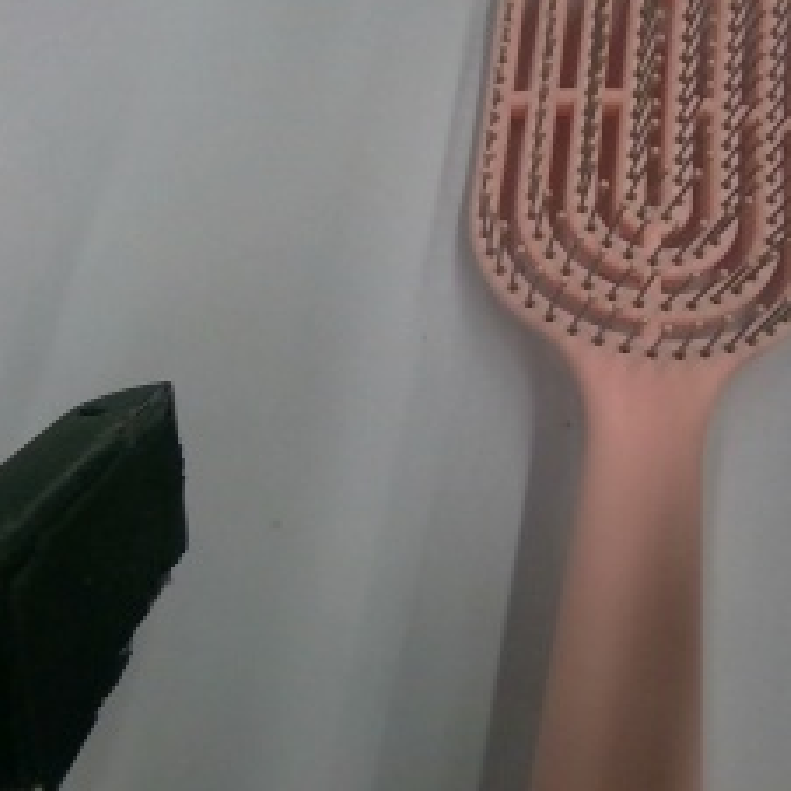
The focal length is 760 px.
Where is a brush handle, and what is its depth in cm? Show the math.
Position in the image: (624, 715)
Opposite edges: (569, 570), (701, 582)
Span in the image = √((701 - 569)² + (582 - 570)²) = 133 px
Real span ≈ 2.1 cm
Depth = focal length × real span / span in the image = 760 × 2.1 / 133 = 12.0 cm
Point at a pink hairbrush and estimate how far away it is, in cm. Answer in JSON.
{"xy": [666, 215], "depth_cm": 14.8}
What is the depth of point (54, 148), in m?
0.177
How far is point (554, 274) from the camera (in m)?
0.146
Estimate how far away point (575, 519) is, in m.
0.130
